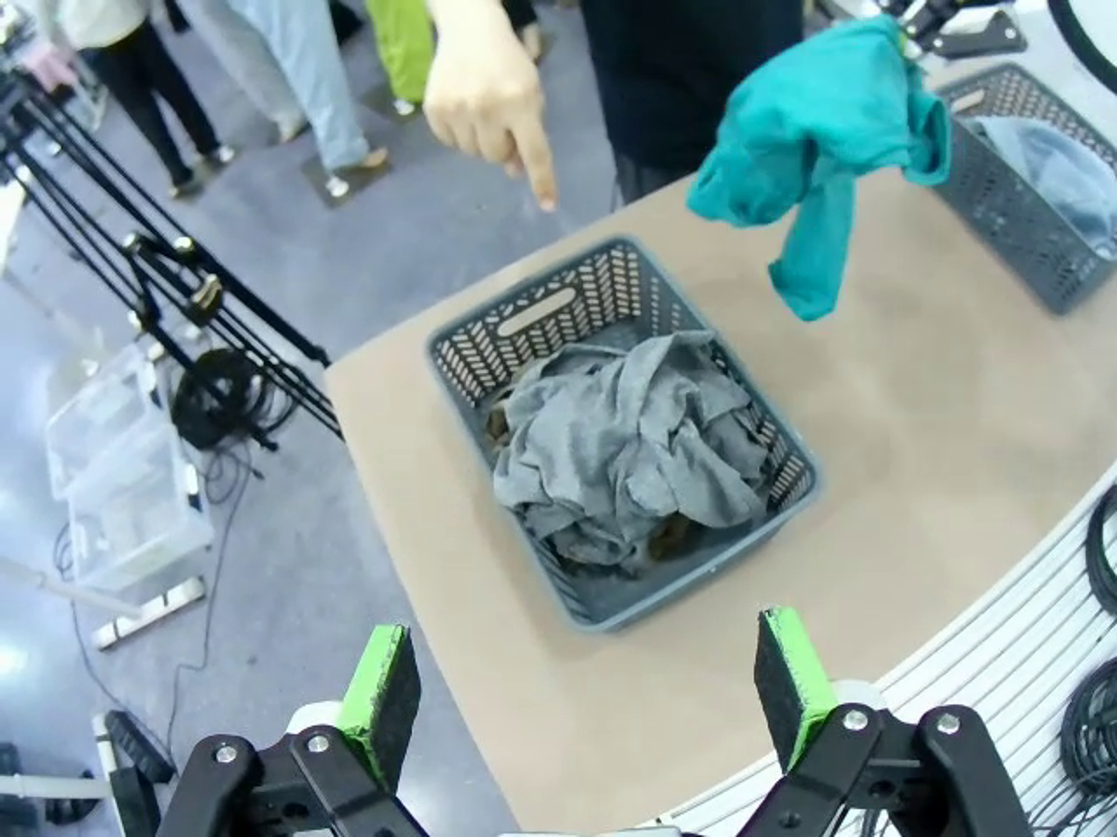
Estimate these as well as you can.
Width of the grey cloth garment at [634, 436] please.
Best guess: 207 millimetres.
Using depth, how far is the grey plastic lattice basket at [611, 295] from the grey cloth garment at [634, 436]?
It comes to 226 millimetres.
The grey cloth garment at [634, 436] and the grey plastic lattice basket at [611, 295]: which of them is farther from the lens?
The grey plastic lattice basket, it's more distant.
